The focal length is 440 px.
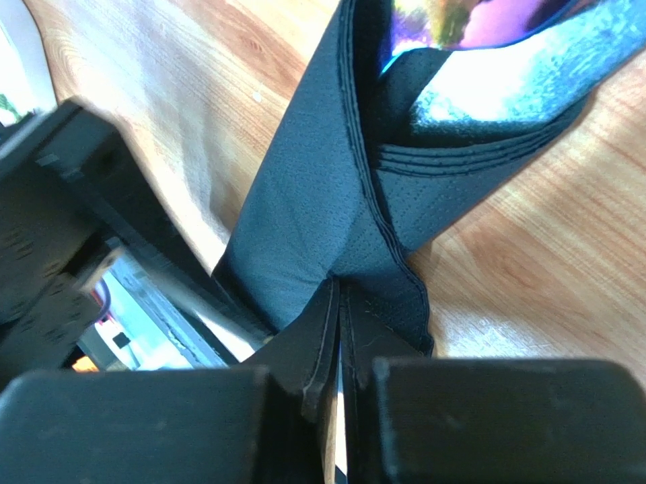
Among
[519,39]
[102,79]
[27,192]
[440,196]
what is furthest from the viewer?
[102,79]

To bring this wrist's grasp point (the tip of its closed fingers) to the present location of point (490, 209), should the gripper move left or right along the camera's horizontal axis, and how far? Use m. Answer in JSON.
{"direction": "right", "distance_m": 0.030}

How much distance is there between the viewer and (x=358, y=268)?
12.8cm

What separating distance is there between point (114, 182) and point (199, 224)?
0.096 metres

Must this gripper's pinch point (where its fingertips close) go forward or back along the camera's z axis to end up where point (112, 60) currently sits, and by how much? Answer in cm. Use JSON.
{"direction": "forward", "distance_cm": 4.2}

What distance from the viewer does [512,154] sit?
3.07 inches

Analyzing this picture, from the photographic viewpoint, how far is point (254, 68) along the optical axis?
0.122 metres

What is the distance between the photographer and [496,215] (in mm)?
91

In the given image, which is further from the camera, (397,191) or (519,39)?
(397,191)

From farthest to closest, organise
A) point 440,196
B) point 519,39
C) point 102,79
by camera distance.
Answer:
point 102,79 > point 440,196 > point 519,39

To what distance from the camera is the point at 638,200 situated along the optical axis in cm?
6.9

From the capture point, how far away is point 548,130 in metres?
0.072

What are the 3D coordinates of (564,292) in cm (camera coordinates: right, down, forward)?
(5.1, 1.1, 8.9)

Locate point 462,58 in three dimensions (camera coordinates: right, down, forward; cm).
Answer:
(2.5, -3.3, 7.7)

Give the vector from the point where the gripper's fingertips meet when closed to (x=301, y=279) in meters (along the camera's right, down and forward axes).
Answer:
(-0.014, -0.004, 0.003)

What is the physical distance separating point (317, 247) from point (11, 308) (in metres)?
0.098

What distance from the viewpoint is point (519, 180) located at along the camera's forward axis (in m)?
0.082

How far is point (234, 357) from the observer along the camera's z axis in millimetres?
349

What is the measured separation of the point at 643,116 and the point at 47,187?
0.142 m

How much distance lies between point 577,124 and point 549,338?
0.053 metres

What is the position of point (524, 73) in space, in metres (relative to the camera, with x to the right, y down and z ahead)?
(0.034, -0.028, 0.070)

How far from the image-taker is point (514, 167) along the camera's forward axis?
80 millimetres

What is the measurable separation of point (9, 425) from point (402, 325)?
0.111m

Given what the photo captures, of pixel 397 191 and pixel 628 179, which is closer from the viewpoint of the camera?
pixel 628 179

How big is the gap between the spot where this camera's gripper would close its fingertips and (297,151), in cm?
5.4

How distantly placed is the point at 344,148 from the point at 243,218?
0.211ft
